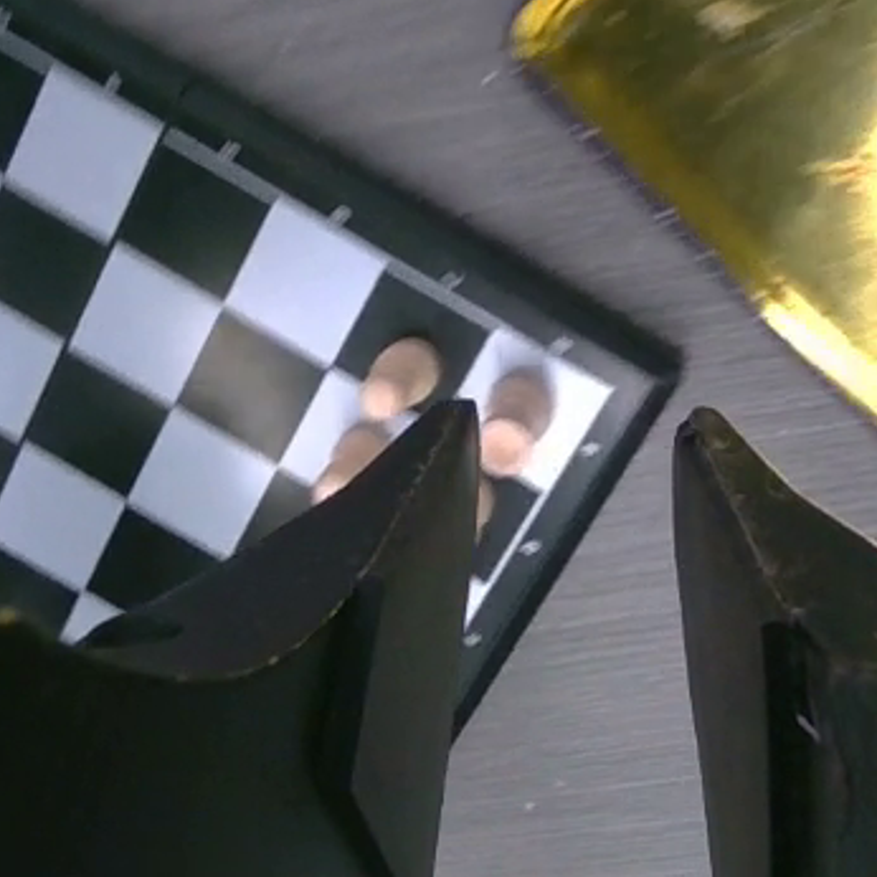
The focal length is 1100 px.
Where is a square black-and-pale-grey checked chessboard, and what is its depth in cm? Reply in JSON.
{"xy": [107, 282], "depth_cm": 28.0}
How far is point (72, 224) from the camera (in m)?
0.278
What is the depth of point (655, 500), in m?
0.297
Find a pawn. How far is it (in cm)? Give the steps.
Position in the image: (404, 366)
Endpoints: (364, 415), (432, 346)
Apparent size = √((432 − 364)² + (415 − 346)²) = 97 px
Actual size ≈ 2.5 cm
Depth = focal length × actual size / apparent size = 1100 × 2.5 / 97 = 28.4 cm
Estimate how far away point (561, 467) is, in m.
0.279
